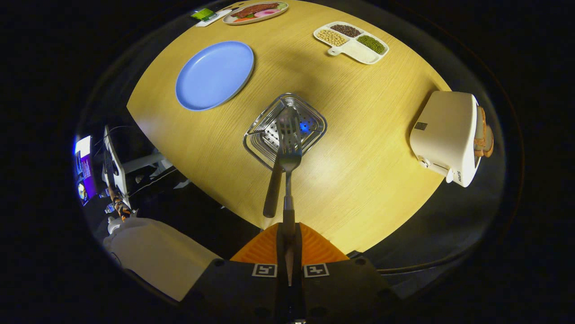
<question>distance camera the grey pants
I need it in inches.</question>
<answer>grey pants not found</answer>
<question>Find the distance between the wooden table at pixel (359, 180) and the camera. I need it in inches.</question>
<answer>11.3</answer>
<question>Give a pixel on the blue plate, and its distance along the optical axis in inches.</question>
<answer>(214, 74), 8.8 in</answer>
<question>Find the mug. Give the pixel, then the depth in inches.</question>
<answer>no mug visible</answer>
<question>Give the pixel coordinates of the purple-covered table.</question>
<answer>no purple-covered table in view</answer>
